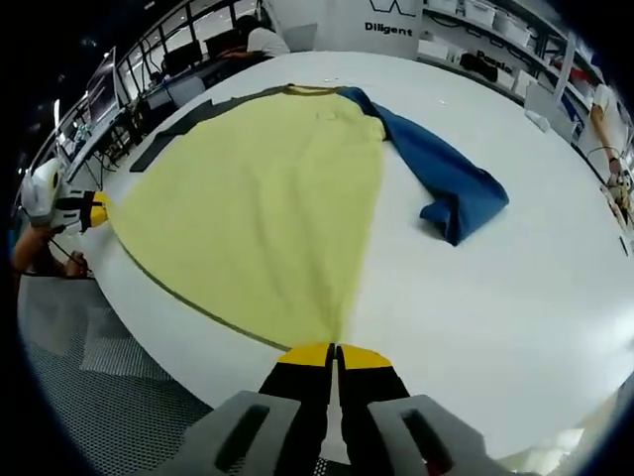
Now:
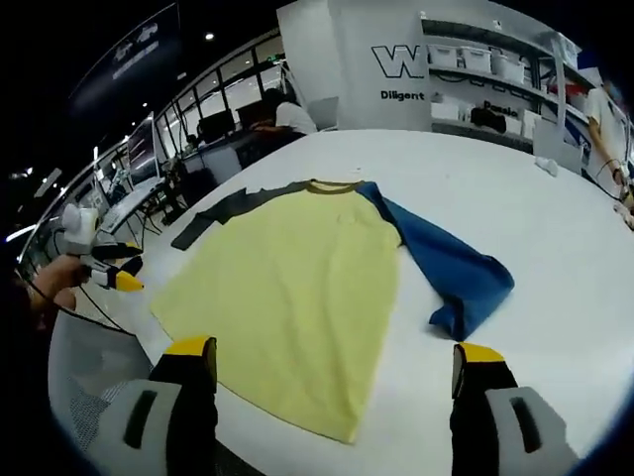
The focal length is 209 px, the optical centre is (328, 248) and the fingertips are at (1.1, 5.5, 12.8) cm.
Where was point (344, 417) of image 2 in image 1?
[326, 319]
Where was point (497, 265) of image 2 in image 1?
[492, 180]
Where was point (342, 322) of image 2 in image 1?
[318, 213]
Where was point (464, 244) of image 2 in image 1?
[456, 151]
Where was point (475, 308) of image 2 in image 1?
[469, 211]
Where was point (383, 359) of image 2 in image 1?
[369, 255]
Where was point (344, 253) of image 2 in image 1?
[322, 144]
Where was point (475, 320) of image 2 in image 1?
[469, 224]
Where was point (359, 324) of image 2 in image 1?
[338, 214]
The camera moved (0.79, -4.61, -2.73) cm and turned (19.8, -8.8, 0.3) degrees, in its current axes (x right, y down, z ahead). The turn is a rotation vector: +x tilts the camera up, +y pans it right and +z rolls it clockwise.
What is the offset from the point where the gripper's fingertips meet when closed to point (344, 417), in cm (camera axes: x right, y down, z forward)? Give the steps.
In image 1: (326, 319)
Lens distortion: too large to triangulate
Depth ~ 13.4 cm
Right of the camera ~ 1.3 cm
Down from the camera ~ 14.4 cm
Offset = (right, down, depth) - fingertips = (1.3, 14.4, 13.4) - (1.1, 5.5, 12.8) = (0.2, 8.9, 0.6) cm
Would closing now pinch that exact spot? no
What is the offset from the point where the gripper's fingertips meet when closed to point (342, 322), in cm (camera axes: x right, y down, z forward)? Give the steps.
In image 1: (318, 213)
Lens distortion: too large to triangulate
Depth ~ 20.8 cm
Right of the camera ~ 1.4 cm
Down from the camera ~ 7.7 cm
Offset = (right, down, depth) - fingertips = (1.4, 7.7, 20.8) - (1.1, 5.5, 12.8) = (0.3, 2.2, 8.0) cm
Would closing now pinch that exact spot? no
